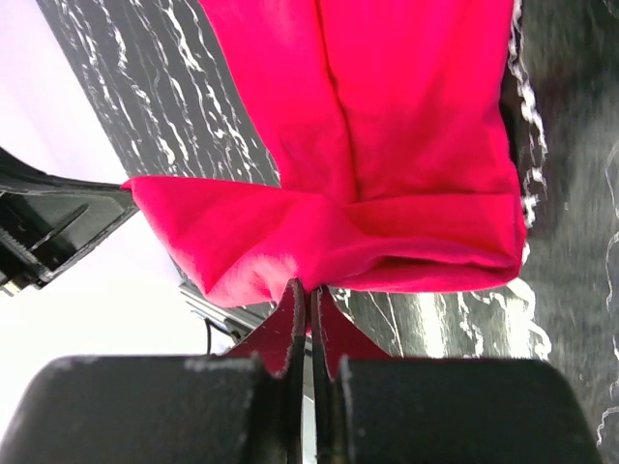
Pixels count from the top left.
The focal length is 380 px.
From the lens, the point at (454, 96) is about 21.7 cm away.
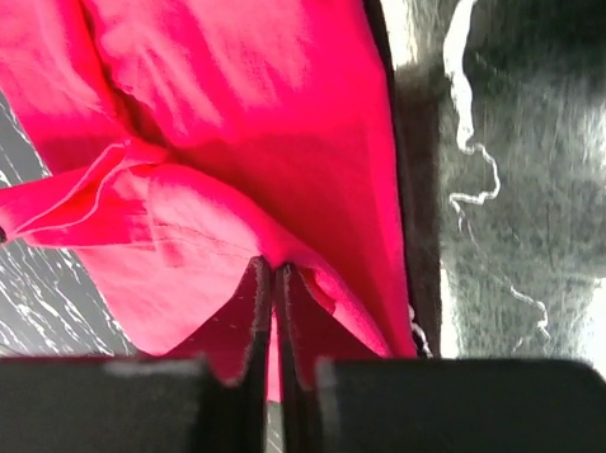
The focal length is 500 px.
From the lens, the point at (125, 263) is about 28.7 cm away.
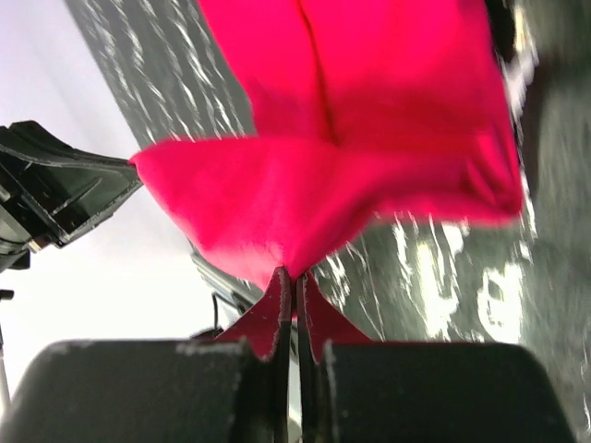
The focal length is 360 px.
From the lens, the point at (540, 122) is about 17.1 cm away.
